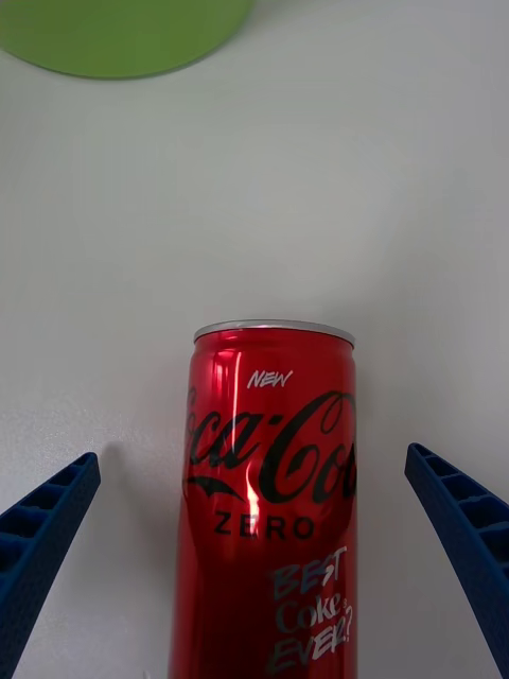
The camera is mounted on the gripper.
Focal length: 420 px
Question: Taking depth into account, what's the distance between pixel <256, 334> and pixel <467, 146>?
Answer: around 15.5cm

Question: Tell me if pixel <256, 334> is beyond 8cm from the camera. Return a boolean.
Answer: true

Question: Judging from the image, how far is pixel <378, 156> from pixel <90, 633>?
Answer: around 21.4cm

Question: Can you tell how far pixel <90, 633> is from the camera?
Answer: around 13.3cm

Question: At what distance from the camera does pixel <378, 156> appear?
Answer: around 18.5cm

Question: Is the separation between pixel <366, 153> and the camera under 30cm? Return a boolean.
Answer: true

Question: Checking: how far is pixel <382, 566> from my camera right now?
Answer: around 14.7cm

Question: distance from camera to pixel <467, 146>?
Answer: around 19.1cm

